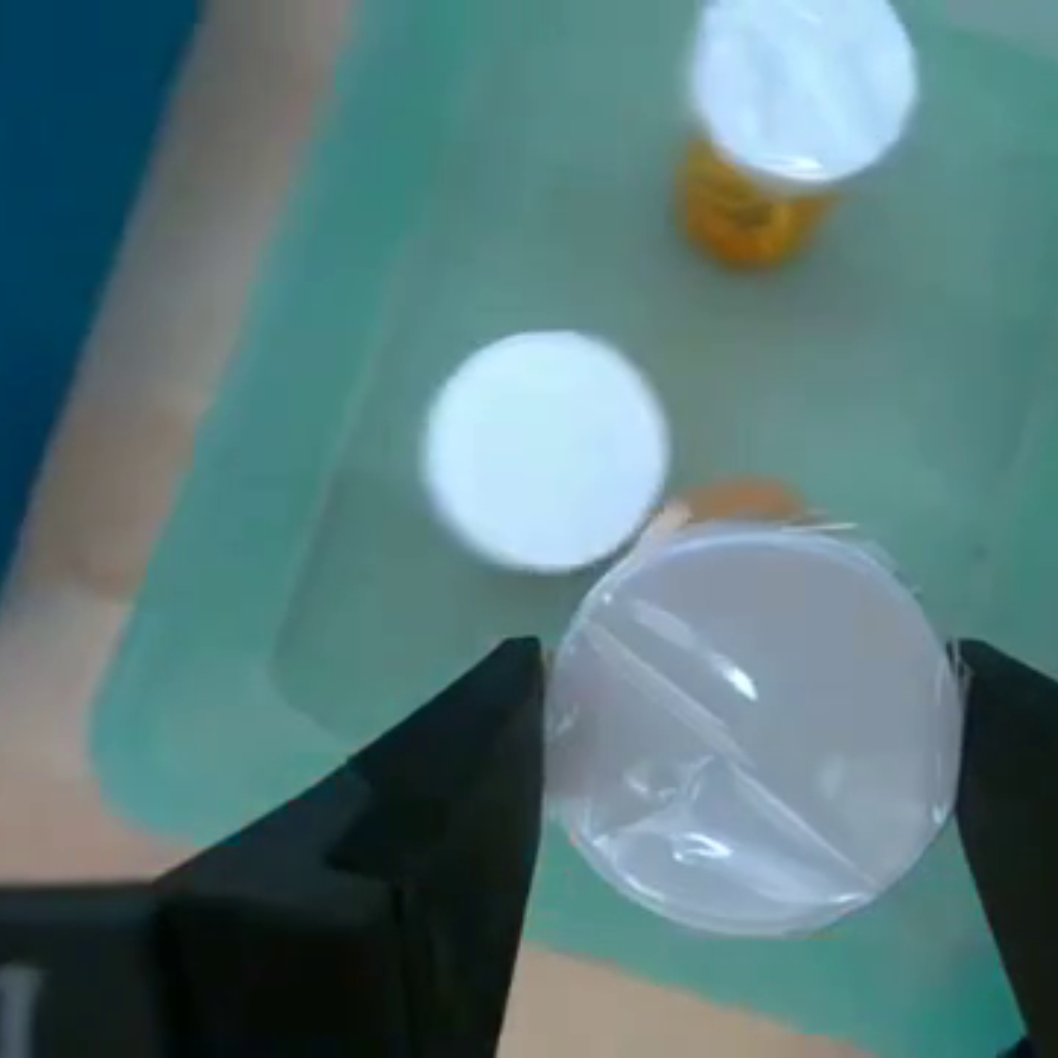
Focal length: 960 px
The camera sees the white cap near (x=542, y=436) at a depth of 0.18 m.
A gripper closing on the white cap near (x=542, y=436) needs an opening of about 0.04 m.
